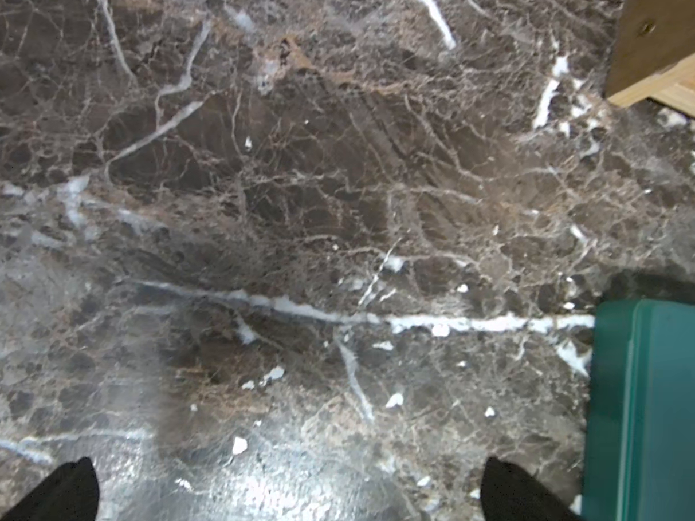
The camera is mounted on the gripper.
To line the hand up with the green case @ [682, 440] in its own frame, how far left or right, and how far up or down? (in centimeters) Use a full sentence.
The alignment correction needed for the green case @ [682, 440] in the gripper's own frame is 16.2 cm right and 4.8 cm down.
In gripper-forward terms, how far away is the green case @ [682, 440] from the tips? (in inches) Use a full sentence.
The fingertips would draw even with the green case @ [682, 440] after a forward move of 2.0 in.
